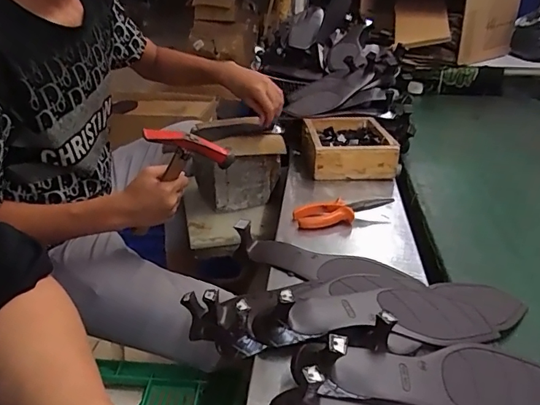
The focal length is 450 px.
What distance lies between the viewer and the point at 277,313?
465 mm

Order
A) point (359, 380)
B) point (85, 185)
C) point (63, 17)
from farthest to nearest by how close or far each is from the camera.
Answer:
point (85, 185) > point (63, 17) > point (359, 380)

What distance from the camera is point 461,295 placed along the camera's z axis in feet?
1.800

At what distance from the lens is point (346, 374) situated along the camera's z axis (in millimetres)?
412

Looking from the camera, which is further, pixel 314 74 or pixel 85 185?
pixel 314 74

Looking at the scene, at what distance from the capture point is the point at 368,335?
1.509 ft

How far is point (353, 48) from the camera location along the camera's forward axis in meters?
1.207

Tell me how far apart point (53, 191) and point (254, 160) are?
38.2 cm

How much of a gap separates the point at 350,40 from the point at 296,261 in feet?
2.697

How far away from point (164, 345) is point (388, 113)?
0.640 m

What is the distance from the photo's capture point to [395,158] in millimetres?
811

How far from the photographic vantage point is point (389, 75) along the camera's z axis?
1.054m

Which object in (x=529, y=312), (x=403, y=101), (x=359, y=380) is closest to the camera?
(x=359, y=380)

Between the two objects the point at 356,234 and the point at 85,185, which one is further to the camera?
the point at 85,185

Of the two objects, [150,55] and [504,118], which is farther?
[504,118]

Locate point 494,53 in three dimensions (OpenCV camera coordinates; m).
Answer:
(0.826, -0.551, 1.693)

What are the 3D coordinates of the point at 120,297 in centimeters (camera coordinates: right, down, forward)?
(-23.6, 15.1, 70.1)

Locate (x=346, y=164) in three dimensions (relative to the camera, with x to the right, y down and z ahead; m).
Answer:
(0.136, -0.067, 0.808)

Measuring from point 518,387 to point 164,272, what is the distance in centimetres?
51.6

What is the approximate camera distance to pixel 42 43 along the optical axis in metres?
0.620

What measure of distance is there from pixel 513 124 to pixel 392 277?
0.918 meters

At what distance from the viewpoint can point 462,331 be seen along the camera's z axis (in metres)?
0.486

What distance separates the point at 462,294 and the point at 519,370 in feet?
0.358
